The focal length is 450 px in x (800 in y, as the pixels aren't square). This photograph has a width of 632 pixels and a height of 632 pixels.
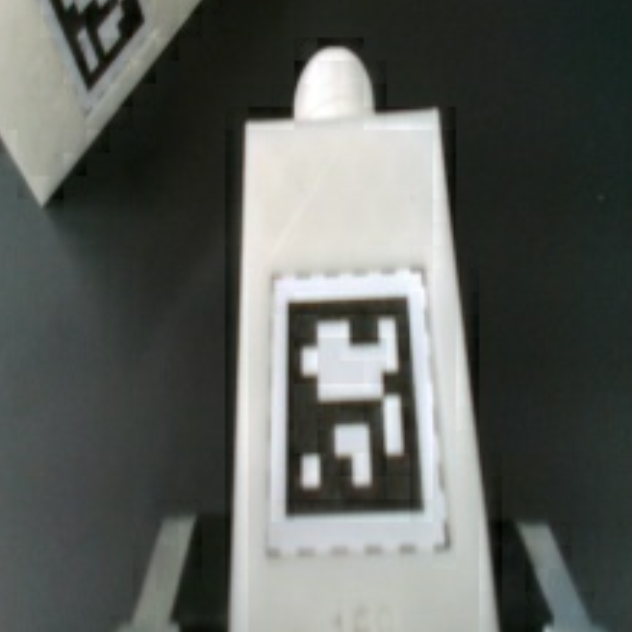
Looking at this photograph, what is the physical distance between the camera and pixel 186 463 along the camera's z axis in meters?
0.103

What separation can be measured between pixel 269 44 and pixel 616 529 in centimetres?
11.2

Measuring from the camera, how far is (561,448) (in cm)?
9.7

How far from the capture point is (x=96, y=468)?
10.5 cm

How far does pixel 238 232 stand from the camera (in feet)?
0.393

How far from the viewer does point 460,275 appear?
111 millimetres

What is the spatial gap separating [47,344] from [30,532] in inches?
1.04

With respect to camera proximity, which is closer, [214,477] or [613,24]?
[214,477]

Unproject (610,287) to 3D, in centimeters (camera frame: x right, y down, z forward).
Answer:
(6.9, -0.4, 10.7)

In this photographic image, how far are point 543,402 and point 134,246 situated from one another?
103mm

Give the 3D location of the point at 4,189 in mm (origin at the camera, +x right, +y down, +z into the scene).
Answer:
(-88, -20, 130)

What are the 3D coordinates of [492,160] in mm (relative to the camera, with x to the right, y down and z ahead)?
(46, -23, 119)

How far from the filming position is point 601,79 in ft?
0.406

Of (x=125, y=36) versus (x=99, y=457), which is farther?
(x=125, y=36)

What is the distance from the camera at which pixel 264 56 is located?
136 mm

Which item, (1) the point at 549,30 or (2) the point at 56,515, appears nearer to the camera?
(2) the point at 56,515

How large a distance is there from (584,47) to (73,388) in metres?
0.145

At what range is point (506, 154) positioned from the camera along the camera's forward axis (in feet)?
0.392

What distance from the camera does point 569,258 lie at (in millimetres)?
110

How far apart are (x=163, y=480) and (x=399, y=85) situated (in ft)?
0.282
